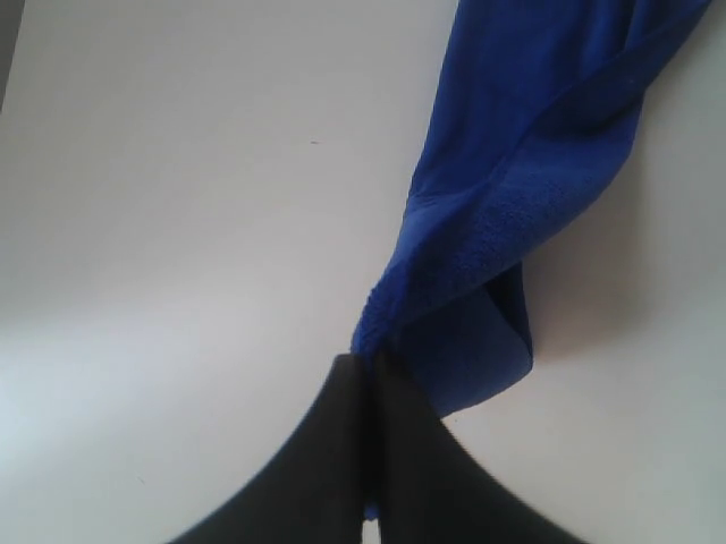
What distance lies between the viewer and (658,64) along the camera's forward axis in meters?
0.320

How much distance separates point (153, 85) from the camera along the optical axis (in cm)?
48.3

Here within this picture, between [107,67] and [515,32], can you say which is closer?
[515,32]

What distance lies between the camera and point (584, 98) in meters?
0.329

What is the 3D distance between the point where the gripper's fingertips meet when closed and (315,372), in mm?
322

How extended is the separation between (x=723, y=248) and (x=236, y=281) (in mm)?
339

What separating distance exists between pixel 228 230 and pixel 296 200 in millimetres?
69

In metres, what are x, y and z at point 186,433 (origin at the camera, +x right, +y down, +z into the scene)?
(-0.152, 0.163, 0.489)

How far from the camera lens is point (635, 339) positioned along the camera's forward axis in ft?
1.114

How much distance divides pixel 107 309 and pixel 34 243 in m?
0.111

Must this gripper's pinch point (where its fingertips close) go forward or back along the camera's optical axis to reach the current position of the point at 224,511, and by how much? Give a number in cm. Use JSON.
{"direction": "back", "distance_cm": 5.4}

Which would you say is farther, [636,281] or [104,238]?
[104,238]

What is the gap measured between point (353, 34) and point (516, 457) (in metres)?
0.314

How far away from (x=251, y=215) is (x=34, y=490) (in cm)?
38.6

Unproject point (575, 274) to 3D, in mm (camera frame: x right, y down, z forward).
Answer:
(134, 18, 351)

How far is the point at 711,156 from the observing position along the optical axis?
0.319m

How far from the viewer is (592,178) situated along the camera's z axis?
329 mm

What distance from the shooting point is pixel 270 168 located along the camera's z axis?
1.446 feet

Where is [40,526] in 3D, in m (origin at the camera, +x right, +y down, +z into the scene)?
(-0.327, 0.285, 0.573)

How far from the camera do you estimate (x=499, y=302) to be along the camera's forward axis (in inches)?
13.84

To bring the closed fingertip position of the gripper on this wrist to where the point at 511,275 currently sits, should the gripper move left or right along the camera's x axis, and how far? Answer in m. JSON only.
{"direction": "right", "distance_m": 0.094}

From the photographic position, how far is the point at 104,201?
0.513 m

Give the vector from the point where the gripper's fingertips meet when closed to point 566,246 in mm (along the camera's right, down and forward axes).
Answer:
(128, -32, 233)

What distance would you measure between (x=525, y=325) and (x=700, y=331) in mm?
96
